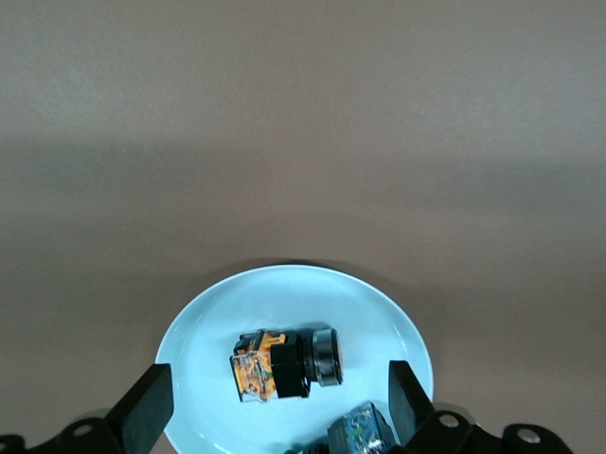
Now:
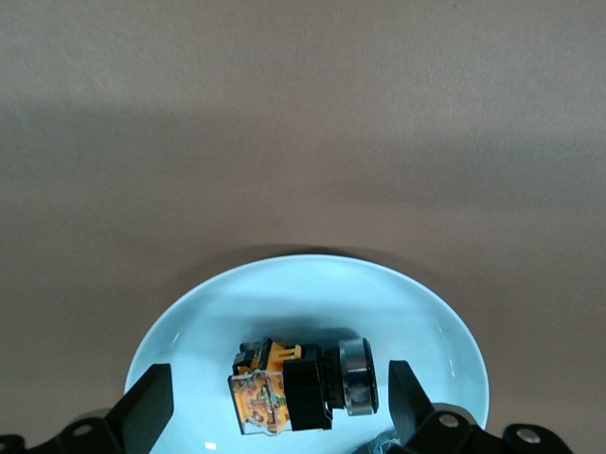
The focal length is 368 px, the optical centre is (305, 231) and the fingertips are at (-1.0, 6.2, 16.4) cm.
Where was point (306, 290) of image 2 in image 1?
[289, 292]
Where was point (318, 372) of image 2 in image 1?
[296, 353]
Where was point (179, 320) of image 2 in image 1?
[193, 315]
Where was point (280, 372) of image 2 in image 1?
[268, 352]
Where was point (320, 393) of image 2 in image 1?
[298, 369]
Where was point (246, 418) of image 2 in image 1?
[244, 389]
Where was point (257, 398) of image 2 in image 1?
[251, 373]
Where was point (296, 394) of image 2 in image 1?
[280, 370]
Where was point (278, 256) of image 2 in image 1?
[268, 266]
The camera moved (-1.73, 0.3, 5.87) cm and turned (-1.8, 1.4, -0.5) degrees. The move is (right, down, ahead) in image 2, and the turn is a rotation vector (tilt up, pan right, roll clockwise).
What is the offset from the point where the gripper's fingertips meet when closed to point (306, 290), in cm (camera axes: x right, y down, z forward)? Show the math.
Match in image 1: (289, 292)
Lens distortion: small
Without the rotation = (289, 292) rotated by (1.8, -1.4, 0.5) degrees = (280, 280)
Disparity in x = 280 - 306 = -26 px
Pixels from centre = 280 - 305 = -25 px
Depth = (focal length × move right - pixels from centre × move ahead) / disparity = (368 × (-1.73) - (-25) × 5.87) / (-26) = (-636.64 - (-146.75)) / (-26) = -489.89 / (-26) = 18.8 cm
Right of the camera = (x - centre x) × depth / focal length = (306 - 305) × 18.8 / 368 = 0.1 cm
Down from the camera = (y - centre y) × depth / focal length = (290 - 231) × 18.8 / 368 = 3.0 cm
Offset = (right, down, depth) - fingertips = (0.1, 3.0, 18.8) - (-1.0, 6.2, 16.4) = (1.1, -3.2, 2.4) cm
If I closed now, would that point be between the fingertips? no
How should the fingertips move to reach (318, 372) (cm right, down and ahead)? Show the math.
Match in image 1: (296, 353)
Lens distortion: small
Without the rotation = (296, 353) rotated by (1.8, -1.4, 0.5) degrees = (286, 340)
Disparity in x = 286 - 318 = -32 px
Pixels from centre = 286 - 305 = -19 px
Depth = (focal length × move right - pixels from centre × move ahead) / disparity = (368 × (-1.73) - (-19) × 5.87) / (-32) = (-636.64 - (-111.53)) / (-32) = -525.11 / (-32) = 16.4 cm
Right of the camera = (x - centre x) × depth / focal length = (318 - 305) × 16.4 / 368 = 0.6 cm
Down from the camera = (y - centre y) × depth / focal length = (372 - 231) × 16.4 / 368 = 6.3 cm
Offset = (right, down, depth) - fingertips = (0.6, 6.3, 16.4) - (-1.0, 6.2, 16.4) = (1.6, 0.1, 0.0) cm
If I closed now, would that point be between the fingertips? yes
